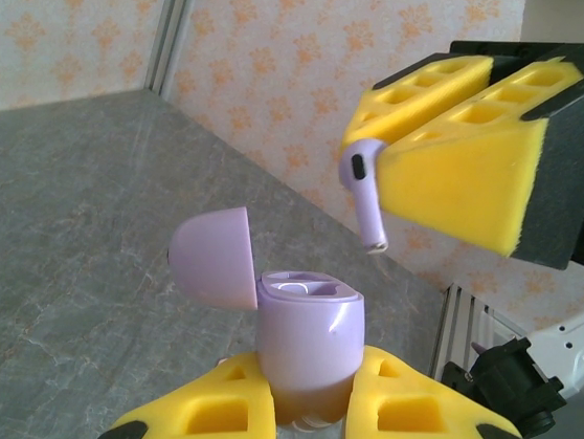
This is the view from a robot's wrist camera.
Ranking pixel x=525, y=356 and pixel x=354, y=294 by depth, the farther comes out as pixel x=525, y=356.
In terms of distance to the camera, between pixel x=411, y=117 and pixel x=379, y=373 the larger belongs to pixel x=411, y=117.
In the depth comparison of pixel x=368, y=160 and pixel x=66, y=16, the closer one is pixel x=368, y=160.
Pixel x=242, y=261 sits 2.9 inches from the camera.
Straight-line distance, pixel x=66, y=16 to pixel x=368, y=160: 27.6 inches.
